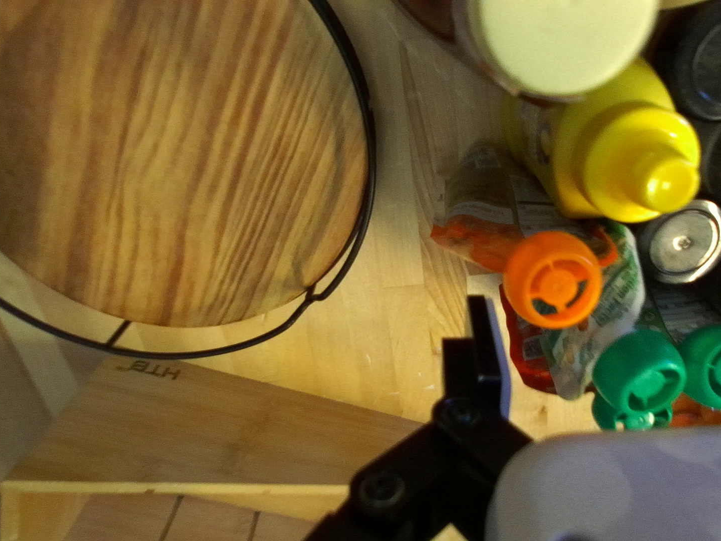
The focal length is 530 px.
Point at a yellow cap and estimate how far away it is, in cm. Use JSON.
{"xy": [641, 172], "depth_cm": 16.7}
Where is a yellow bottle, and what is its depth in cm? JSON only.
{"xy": [607, 147], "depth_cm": 17.8}
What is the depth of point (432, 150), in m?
0.313
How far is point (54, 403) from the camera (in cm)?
38.4
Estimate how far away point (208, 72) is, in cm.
26.5
